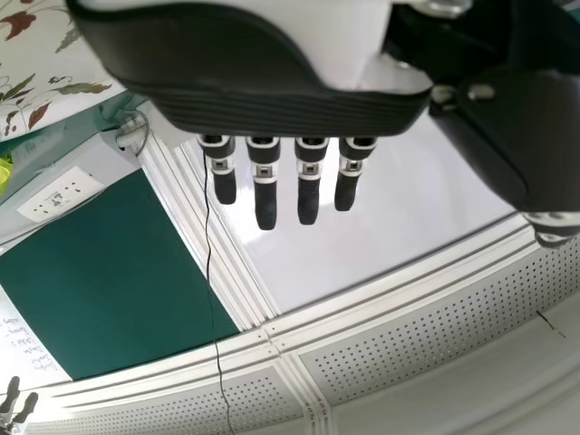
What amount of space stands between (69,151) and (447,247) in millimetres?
742

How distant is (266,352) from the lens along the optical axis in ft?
2.452

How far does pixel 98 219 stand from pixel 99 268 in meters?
0.114

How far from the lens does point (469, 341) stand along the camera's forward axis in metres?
0.769

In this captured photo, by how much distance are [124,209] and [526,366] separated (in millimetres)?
932

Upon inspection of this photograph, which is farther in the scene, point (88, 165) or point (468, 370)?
point (468, 370)

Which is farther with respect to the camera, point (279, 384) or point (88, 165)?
point (279, 384)

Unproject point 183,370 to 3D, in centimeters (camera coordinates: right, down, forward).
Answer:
(-27.2, 38.5, 76.2)

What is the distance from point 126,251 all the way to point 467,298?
740 mm

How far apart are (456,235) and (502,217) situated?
115 mm

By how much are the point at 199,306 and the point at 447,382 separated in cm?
60.1

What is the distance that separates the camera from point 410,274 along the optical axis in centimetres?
69.8

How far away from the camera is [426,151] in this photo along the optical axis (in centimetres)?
62.6

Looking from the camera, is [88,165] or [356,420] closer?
[88,165]

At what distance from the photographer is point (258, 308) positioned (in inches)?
28.31

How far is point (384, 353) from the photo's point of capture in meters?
0.763

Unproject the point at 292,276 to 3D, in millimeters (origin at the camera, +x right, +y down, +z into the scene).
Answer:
(-11, 136, 698)

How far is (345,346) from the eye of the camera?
29.50 inches

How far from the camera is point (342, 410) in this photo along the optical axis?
80.0 cm

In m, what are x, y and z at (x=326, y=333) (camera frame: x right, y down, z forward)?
(0.062, 0.269, 0.735)

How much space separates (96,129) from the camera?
528 mm
